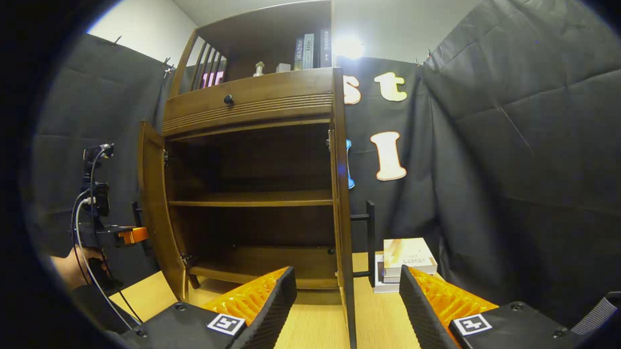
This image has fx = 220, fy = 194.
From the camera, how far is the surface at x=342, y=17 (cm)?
133.6 cm.

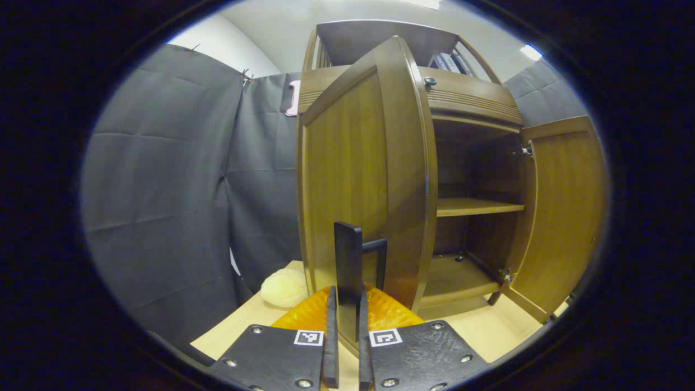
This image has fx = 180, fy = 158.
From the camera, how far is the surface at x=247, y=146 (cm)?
97.3 cm.

